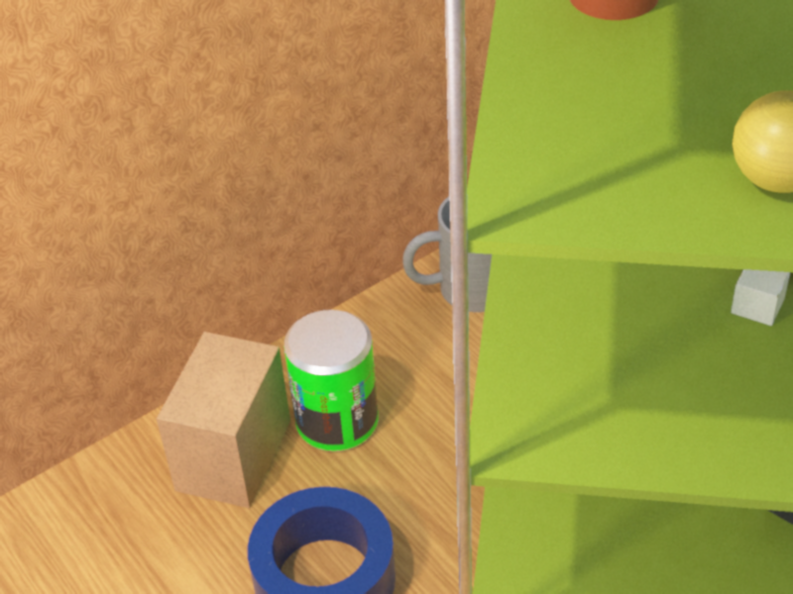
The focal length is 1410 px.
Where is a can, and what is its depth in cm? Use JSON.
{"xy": [332, 379], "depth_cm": 117.2}
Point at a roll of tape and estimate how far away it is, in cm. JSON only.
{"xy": [318, 525], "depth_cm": 116.2}
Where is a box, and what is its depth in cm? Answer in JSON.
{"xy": [225, 419], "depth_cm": 114.6}
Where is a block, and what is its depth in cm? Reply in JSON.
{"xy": [759, 295], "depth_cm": 100.7}
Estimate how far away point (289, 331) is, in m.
1.199
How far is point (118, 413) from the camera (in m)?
1.517
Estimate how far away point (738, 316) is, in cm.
103.0
